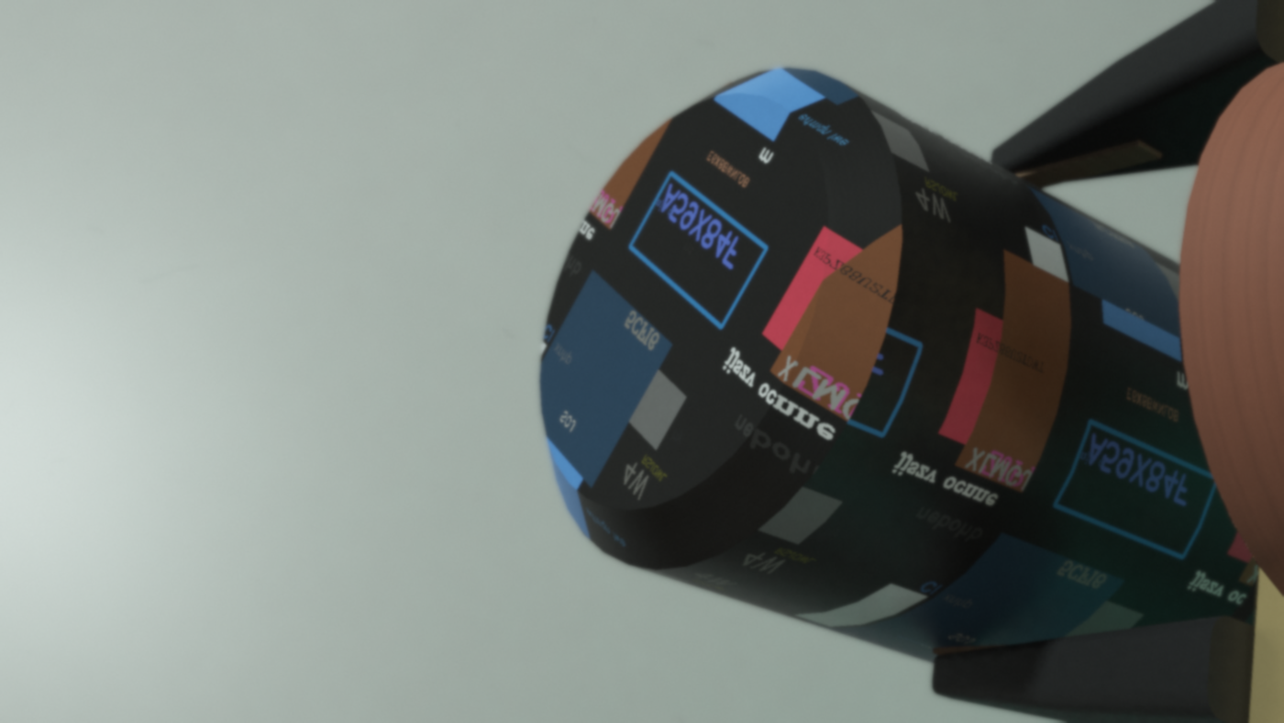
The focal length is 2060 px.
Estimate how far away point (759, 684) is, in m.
1.058
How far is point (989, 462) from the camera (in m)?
0.249
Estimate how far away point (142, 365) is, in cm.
111.8
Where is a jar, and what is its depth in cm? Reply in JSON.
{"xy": [879, 384], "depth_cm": 23.7}
